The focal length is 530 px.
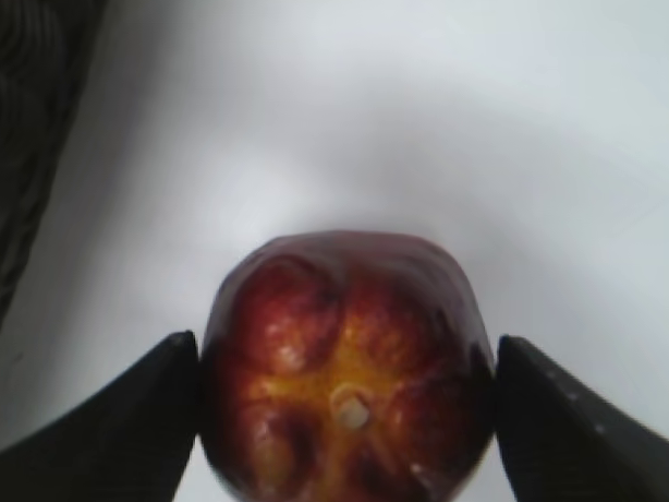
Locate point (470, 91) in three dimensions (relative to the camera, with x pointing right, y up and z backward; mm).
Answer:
(44, 52, -173)

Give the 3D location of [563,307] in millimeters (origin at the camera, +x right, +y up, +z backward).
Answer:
(77, -19, -182)

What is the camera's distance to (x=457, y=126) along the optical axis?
17.5cm

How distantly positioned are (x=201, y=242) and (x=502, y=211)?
10.0cm

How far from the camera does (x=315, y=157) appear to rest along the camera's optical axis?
0.174 metres

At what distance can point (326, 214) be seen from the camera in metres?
0.175

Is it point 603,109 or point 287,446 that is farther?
point 603,109

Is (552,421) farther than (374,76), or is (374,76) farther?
(374,76)

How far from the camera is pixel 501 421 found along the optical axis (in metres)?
0.116

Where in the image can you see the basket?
(31, 116)

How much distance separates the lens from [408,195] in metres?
0.176

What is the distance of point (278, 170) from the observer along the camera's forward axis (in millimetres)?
173

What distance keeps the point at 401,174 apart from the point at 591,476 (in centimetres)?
11.4

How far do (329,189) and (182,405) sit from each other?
87 millimetres

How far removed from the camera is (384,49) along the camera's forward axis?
17.2 centimetres

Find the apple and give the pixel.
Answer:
(345, 379)

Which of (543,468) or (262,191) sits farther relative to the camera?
(262,191)

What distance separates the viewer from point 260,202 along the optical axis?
0.571ft

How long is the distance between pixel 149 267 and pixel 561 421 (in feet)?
0.430
